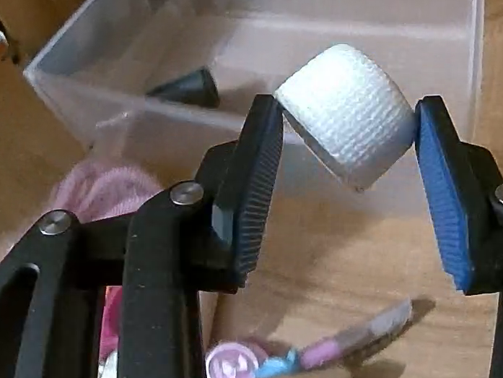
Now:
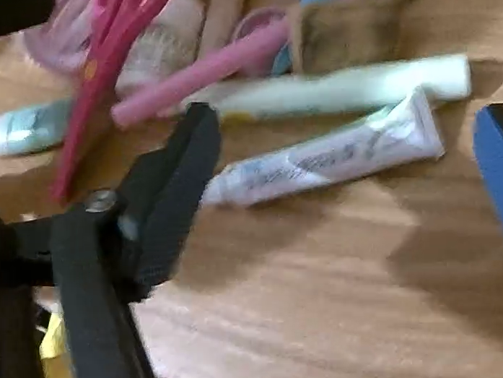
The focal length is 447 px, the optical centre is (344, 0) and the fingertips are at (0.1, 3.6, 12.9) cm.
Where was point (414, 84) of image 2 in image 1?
out of view
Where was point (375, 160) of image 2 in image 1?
out of view
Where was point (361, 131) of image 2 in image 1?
out of view
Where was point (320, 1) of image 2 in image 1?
[283, 372]
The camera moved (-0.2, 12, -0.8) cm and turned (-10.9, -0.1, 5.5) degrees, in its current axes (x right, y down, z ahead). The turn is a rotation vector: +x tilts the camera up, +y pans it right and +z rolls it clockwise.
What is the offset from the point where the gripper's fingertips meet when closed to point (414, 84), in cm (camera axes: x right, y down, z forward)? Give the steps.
Match in image 1: out of view, so can't triangulate
Estimated depth ≈ 14.4 cm
Right of the camera = (x - centre x) * depth / focal length = (414 - 344) * 14.4 / 447 = 2.3 cm
Down from the camera = (y - centre y) * depth / focal length = (84 - 0) * 14.4 / 447 = 2.7 cm
Offset = (right, down, depth) - fingertips = (2.3, 2.7, 14.4) - (0.1, 3.6, 12.9) = (2.2, -0.9, 1.5) cm
Between the fingers? no
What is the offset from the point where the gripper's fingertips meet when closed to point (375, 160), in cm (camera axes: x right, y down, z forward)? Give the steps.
Match in image 1: out of view, so can't triangulate
Estimated depth ≈ 13.2 cm
Right of the camera ≈ 1.0 cm
Down from the camera ≈ 4.9 cm
Offset = (right, down, depth) - fingertips = (1.0, 4.9, 13.2) - (0.1, 3.6, 12.9) = (0.9, 1.3, 0.3) cm
Between the fingers? maybe
